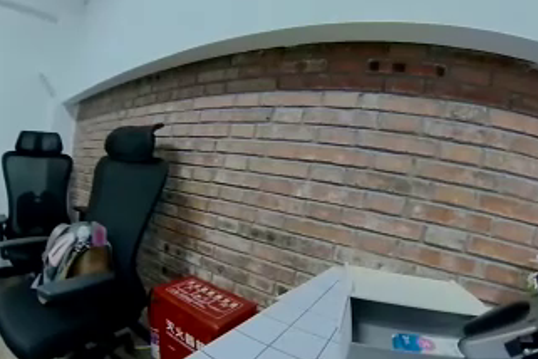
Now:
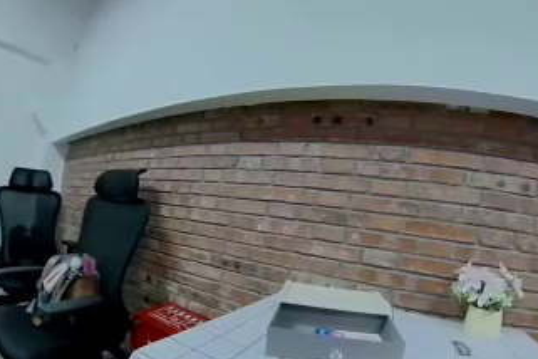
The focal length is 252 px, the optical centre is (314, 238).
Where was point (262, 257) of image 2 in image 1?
[301, 228]
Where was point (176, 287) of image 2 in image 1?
[198, 259]
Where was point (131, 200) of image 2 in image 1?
[146, 160]
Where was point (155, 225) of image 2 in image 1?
[173, 188]
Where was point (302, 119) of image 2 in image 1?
[355, 65]
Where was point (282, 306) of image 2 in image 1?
[352, 301]
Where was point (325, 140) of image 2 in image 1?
[385, 90]
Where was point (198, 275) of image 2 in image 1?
[224, 247]
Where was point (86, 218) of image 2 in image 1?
[96, 182]
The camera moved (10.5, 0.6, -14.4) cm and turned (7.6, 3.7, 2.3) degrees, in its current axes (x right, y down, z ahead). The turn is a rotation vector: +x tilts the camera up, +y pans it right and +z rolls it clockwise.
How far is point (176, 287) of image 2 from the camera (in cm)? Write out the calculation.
Same point in image 1: (198, 259)
Lens distortion: too large to triangulate
Depth by eye ≈ 110.0 cm
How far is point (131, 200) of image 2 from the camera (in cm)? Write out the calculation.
Same point in image 1: (146, 160)
Lens distortion: too large to triangulate
Depth by eye ≈ 100.0 cm
